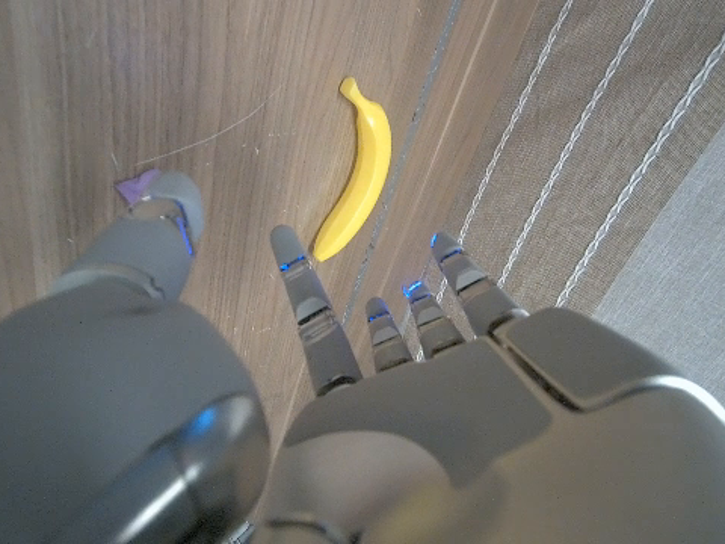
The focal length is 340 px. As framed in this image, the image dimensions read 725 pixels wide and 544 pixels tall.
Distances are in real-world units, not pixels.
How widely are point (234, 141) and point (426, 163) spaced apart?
323 millimetres

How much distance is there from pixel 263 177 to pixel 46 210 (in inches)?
5.25

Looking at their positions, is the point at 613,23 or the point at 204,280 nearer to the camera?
the point at 204,280

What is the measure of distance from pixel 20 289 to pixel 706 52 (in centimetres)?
76.3

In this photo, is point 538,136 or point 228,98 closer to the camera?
point 228,98

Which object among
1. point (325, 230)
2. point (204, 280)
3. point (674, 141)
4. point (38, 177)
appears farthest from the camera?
point (674, 141)

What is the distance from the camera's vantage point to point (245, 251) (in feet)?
1.016

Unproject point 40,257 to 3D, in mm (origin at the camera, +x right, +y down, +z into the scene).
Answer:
(-172, -7, 196)

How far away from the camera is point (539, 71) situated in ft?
1.845

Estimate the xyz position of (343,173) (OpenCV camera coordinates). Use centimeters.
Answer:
(-1.8, -9.6, 36.3)

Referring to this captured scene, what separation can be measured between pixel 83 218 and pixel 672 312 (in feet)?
2.335

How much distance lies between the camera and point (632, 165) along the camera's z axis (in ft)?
1.646

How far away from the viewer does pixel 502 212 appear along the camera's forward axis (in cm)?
62.1

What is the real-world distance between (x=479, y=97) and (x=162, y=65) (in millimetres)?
478

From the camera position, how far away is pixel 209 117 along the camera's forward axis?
0.226 meters

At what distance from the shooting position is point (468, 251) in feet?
2.192

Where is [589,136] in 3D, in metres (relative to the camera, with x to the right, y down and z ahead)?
(0.372, -0.202, 0.529)

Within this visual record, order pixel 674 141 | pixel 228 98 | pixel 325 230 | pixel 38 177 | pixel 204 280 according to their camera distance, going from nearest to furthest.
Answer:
pixel 38 177, pixel 228 98, pixel 204 280, pixel 325 230, pixel 674 141

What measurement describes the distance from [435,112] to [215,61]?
314mm

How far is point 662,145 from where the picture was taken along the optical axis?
0.479 metres

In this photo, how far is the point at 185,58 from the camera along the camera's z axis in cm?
19.9

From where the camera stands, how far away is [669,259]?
19.24 inches

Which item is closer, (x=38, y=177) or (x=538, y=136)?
(x=38, y=177)
